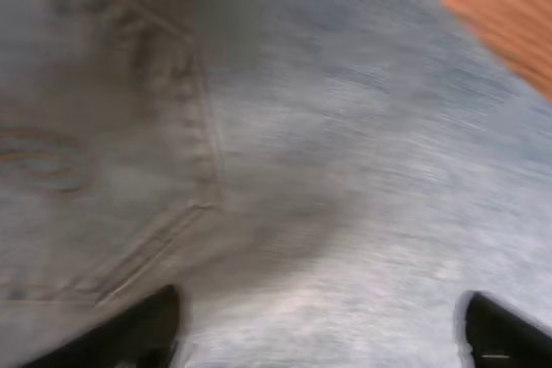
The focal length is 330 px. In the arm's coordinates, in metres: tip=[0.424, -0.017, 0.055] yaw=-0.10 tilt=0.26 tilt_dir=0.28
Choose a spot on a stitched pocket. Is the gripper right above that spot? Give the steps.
Stitched pocket: pixel (109, 204)
Spot straight below the gripper: (290, 211)
Gap right in the image ~ -0.072 m
Gap up in the image ~ 0.010 m
Image right, in the arm's axes = (cos(yaw), sin(yaw)) = (cos(-0.10), sin(-0.10)) = (0.995, -0.100)
Image up, in the arm's axes = (-sin(yaw), cos(yaw)) = (0.100, 0.995)
Move = gap right * image right + gap up * image up = -0.072 * (0.995, -0.100) + 0.010 * (0.100, 0.995) = (-0.071, 0.017) m
New position = tip + move = (0.424, -0.017) + (-0.071, 0.017) = (0.353, 0.000) m
Distance to move = sqrt((-0.071)**2 + 0.017**2) = 0.073 m
Lined up (within 0.02 m)? 0.073 >= 0.02, so no
